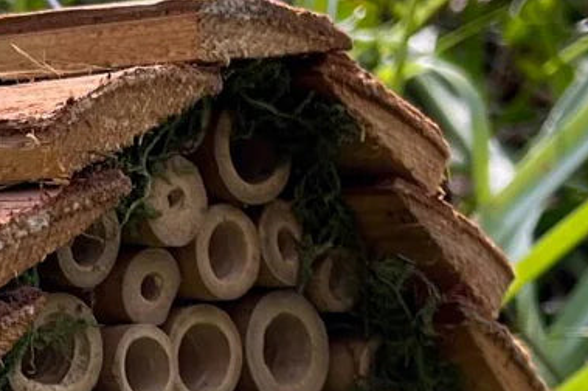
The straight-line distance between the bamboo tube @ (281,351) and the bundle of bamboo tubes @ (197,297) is 22 mm.
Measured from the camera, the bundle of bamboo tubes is 451 mm away.
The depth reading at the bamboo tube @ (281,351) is 465 mm.
